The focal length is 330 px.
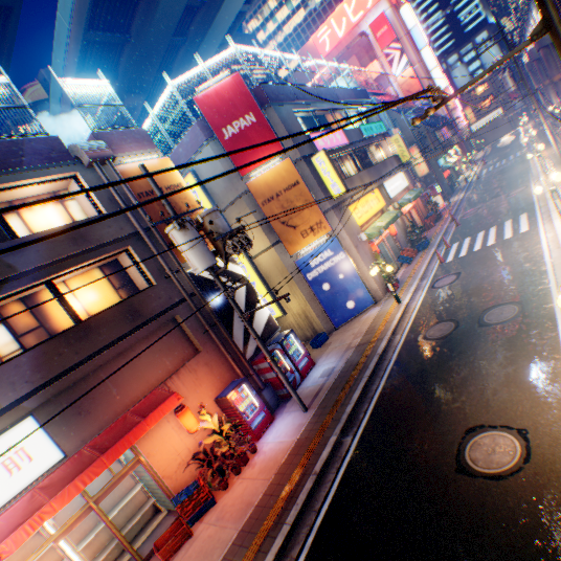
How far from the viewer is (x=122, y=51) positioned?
27818mm

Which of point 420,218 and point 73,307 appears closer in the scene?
point 73,307

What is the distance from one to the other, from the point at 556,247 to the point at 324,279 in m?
9.95

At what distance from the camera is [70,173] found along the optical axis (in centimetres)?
1202

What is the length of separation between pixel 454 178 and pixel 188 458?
48682mm

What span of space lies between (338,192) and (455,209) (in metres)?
16.8

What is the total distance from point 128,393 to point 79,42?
26.4m

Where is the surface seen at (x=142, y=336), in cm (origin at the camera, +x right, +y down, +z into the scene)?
(-463, 193, 1153)

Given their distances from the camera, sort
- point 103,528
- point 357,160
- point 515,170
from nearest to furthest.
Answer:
point 103,528 < point 357,160 < point 515,170

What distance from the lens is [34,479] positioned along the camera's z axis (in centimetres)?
857

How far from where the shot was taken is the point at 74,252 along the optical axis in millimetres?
11112

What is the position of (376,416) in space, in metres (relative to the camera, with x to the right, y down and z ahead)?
(2.88, 4.05, 9.65)

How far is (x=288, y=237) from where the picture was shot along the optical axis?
17.6 metres

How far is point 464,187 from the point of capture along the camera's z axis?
3719cm

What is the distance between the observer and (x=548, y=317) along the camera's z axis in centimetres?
910

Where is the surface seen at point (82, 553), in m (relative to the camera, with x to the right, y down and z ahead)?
(-5.62, 7.79, 9.45)

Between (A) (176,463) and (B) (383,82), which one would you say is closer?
(A) (176,463)

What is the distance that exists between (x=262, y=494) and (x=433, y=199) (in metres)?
29.4

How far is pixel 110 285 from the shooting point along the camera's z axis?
41.0 feet

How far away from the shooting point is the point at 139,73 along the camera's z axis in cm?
2847

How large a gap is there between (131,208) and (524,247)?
53.5 feet

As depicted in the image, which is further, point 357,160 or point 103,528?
point 357,160

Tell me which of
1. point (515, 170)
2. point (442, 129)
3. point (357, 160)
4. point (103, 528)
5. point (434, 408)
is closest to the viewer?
point (434, 408)
